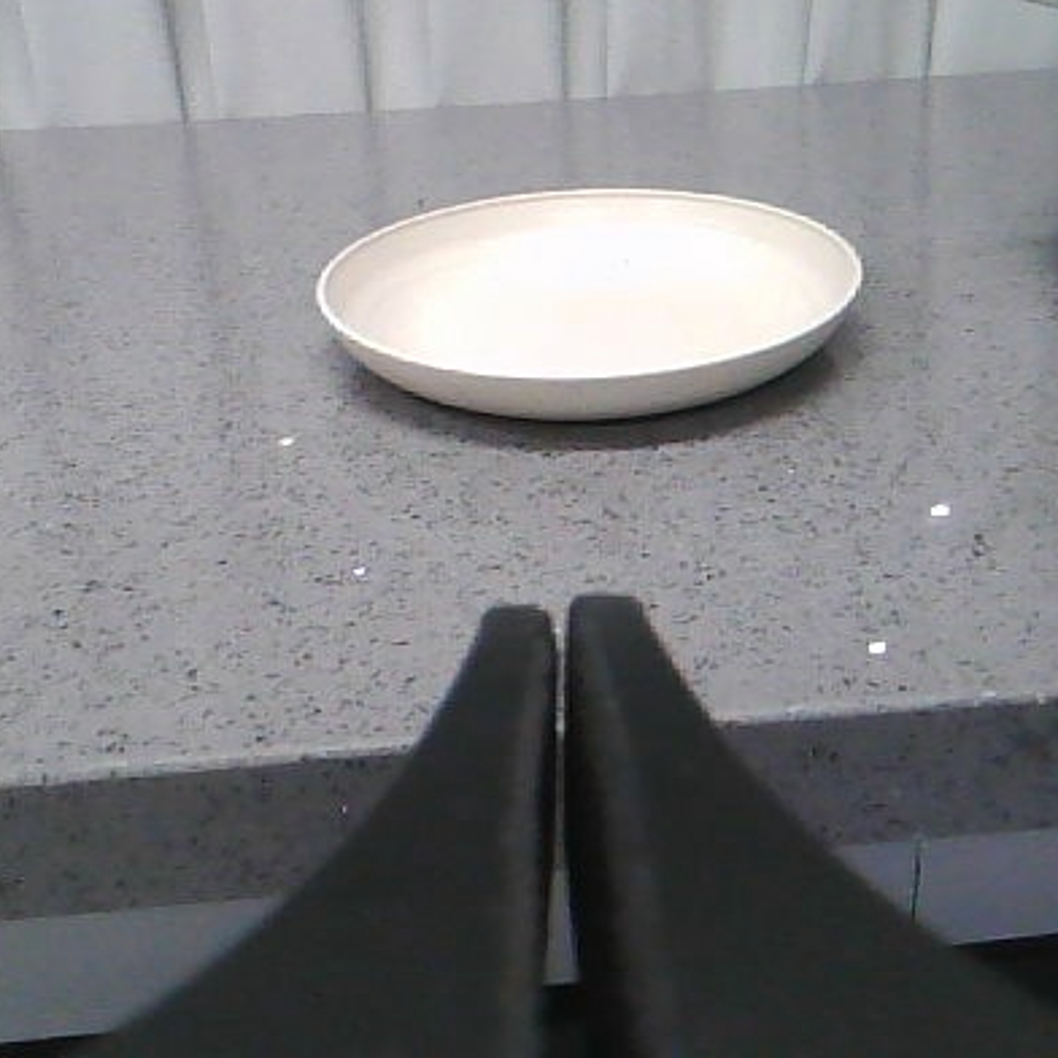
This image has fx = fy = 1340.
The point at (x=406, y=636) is 0.0 inches above the countertop.
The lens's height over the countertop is 7.6 inches.
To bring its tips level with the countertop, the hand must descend 4.7 inches.
